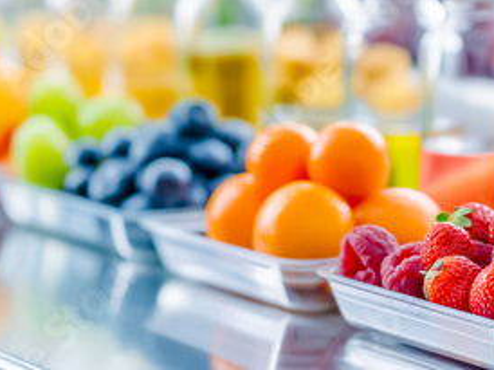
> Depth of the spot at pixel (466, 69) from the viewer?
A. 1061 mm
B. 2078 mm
A
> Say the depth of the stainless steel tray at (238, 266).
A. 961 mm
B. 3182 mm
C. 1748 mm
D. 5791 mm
A
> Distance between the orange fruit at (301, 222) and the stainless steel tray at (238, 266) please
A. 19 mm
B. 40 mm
B
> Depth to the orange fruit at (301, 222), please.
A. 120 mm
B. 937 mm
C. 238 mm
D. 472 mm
B
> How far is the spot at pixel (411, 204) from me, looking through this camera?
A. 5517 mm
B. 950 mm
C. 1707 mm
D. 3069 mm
B
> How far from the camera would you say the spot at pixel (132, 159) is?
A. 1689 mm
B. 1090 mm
B
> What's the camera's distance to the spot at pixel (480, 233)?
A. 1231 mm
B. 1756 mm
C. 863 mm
C
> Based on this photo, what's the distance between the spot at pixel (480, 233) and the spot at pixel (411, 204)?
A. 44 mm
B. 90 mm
B
